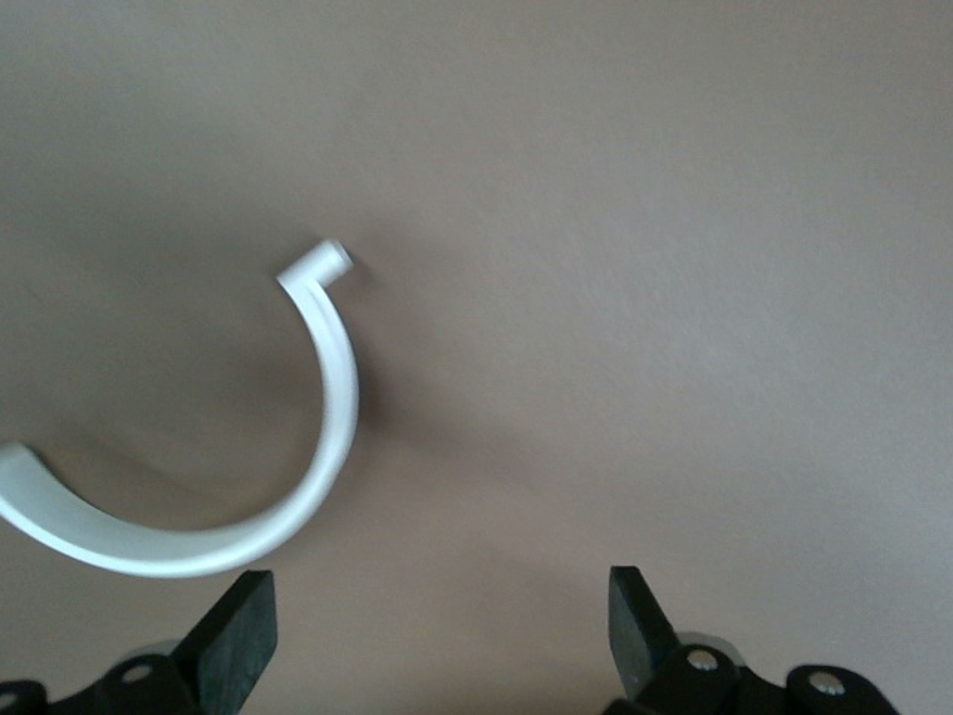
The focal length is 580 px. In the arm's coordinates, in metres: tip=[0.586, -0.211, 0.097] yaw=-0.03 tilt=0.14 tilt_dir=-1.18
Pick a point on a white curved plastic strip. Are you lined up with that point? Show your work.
White curved plastic strip: pixel (37, 505)
Going straight down, the gripper lands at: (445, 451)
Offset right in the image ~ -0.174 m
Offset up in the image ~ -0.012 m
Image right, in the arm's axes = (cos(yaw), sin(yaw)) = (cos(-0.03), sin(-0.03)) = (1.000, -0.030)
Image up, in the arm's axes = (-sin(yaw), cos(yaw)) = (0.030, 1.000)
Move = offset right * image right + offset up * image up = -0.174 * (1.000, -0.030) + (-0.012) * (0.030, 1.000) = (-0.174, -0.007) m
Target = tip + move = (0.586, -0.211) + (-0.174, -0.007) = (0.412, -0.218) m
Length of the move = sqrt((-0.174)**2 + (-0.007)**2) = 0.174 m
Lined up (within 0.02 m)? 0.174 >= 0.02, so no
